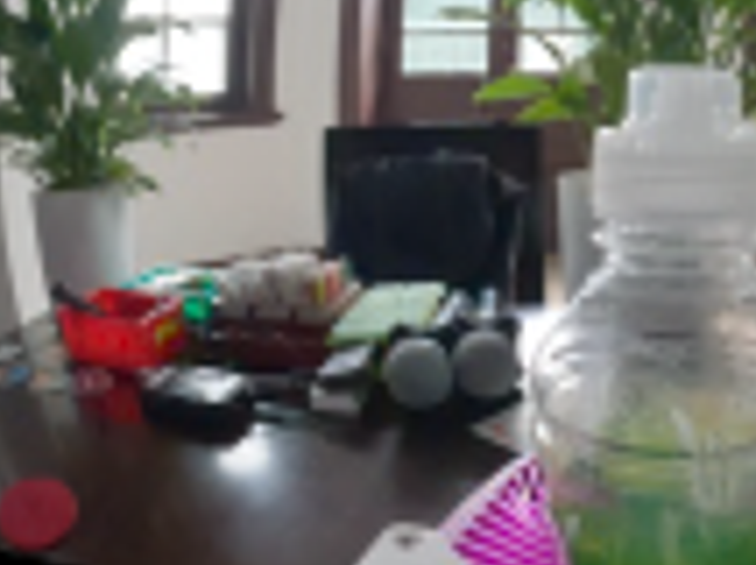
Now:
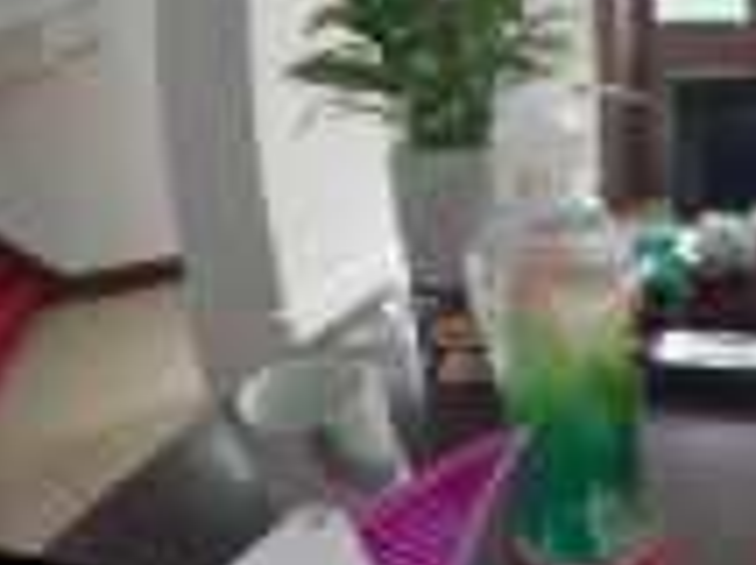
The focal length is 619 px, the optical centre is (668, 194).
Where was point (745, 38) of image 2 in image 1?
[484, 92]
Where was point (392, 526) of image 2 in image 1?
on the gripper
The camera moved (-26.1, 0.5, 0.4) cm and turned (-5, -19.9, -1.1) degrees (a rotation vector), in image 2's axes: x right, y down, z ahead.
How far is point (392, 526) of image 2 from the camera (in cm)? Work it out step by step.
Match in image 1: it moves with the camera, so can't triangulate
Estimated depth ≈ 9.4 cm
